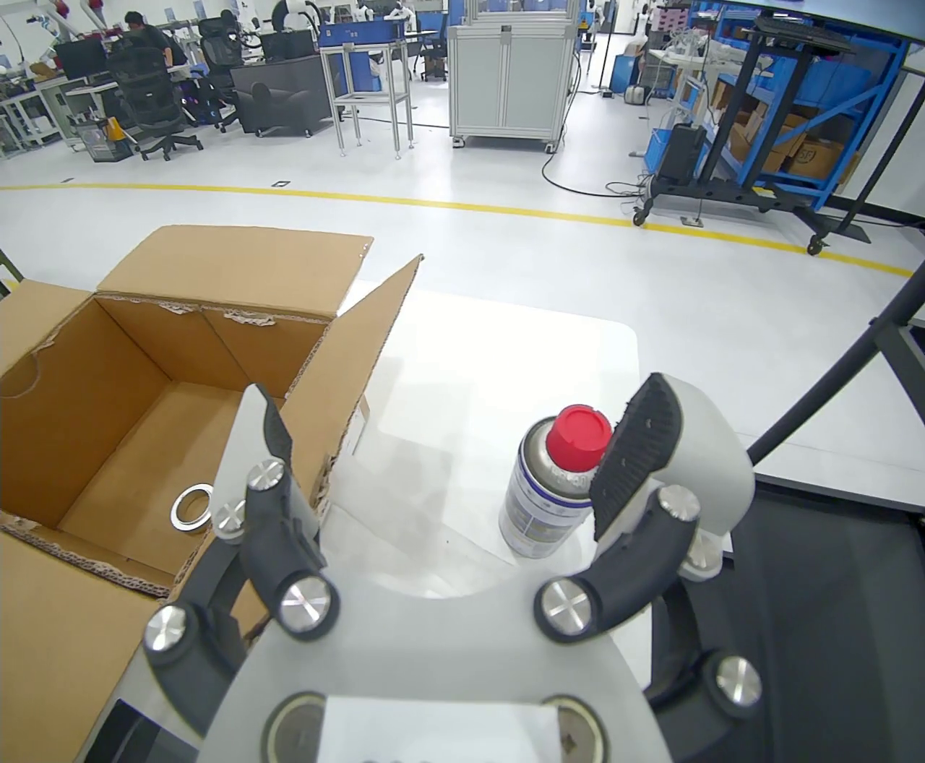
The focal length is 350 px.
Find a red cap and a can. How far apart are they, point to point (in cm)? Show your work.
Red cap: at (579, 436), depth ~ 19.8 cm
Can: at (547, 501), depth ~ 22.2 cm
Gap across the image ~ 4.9 cm
Depth gap = 22.2 - 19.8 = 2.4 cm
Distance = sqrt(gap across the image**2 + depth gap**2) = sqrt(4.9**2 + 2.4**2) = 5.5 cm
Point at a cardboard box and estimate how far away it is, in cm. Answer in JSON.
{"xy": [123, 385], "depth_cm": 40.8}
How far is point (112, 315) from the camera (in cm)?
38.4
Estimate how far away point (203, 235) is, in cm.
40.4
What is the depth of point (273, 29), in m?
3.209
